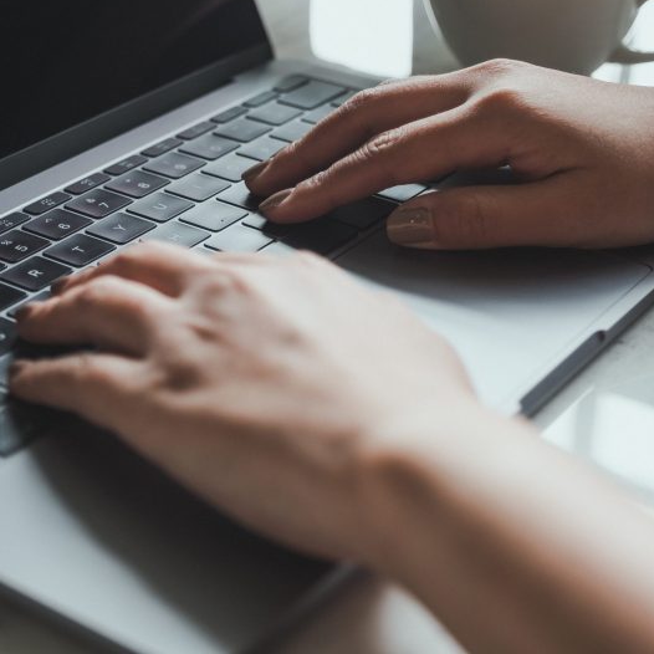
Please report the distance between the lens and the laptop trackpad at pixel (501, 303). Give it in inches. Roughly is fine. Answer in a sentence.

From the viewpoint of this photo, the laptop trackpad at pixel (501, 303) is 20in away.

